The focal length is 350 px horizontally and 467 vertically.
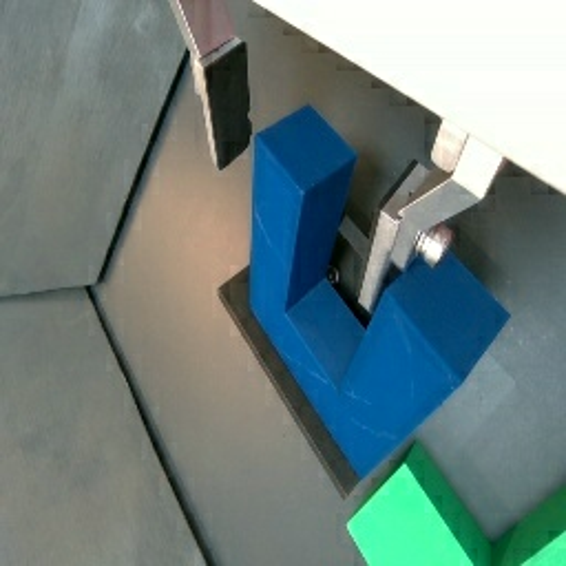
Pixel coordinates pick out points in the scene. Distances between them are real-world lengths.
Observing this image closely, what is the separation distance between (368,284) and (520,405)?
10.1 cm

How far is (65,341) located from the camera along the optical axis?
0.345m

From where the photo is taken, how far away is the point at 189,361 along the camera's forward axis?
0.961 ft

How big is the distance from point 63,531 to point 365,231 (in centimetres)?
29.5

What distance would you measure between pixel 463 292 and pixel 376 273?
29 mm

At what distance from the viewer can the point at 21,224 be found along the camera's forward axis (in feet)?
1.084

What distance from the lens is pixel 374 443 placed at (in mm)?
155

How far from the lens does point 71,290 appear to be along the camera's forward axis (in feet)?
1.213

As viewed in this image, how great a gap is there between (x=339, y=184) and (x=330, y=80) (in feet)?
0.344

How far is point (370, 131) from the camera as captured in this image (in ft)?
0.685

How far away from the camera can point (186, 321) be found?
11.58 inches

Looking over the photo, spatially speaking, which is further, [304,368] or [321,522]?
[321,522]

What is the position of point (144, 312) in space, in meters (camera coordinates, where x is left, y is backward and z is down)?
(0.124, -0.324, 0.021)

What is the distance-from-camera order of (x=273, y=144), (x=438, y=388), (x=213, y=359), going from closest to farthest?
(x=438, y=388), (x=273, y=144), (x=213, y=359)

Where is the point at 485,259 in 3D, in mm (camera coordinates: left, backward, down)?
(-108, -177, -9)

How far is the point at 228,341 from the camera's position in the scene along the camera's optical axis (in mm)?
270

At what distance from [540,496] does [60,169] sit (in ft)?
1.280

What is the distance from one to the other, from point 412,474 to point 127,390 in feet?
0.860

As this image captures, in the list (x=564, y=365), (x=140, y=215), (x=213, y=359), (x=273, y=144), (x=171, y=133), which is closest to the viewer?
(x=273, y=144)

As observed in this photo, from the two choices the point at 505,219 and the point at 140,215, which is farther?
the point at 140,215

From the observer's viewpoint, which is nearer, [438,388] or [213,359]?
[438,388]

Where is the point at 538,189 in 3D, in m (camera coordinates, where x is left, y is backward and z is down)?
(-0.126, -0.165, -0.034)

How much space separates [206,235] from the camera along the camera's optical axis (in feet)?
0.924
